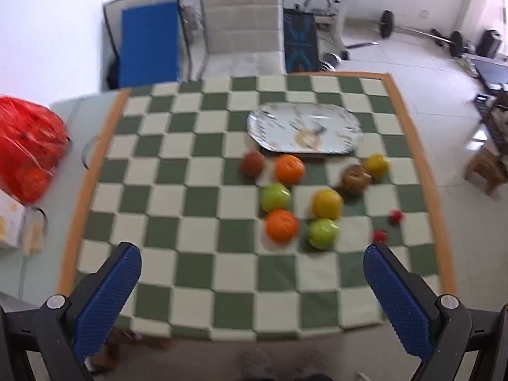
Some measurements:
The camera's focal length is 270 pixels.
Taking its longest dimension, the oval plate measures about 11 inches.
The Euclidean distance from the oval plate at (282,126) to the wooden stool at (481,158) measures 56 inches.
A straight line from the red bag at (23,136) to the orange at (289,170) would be 27 inches long.
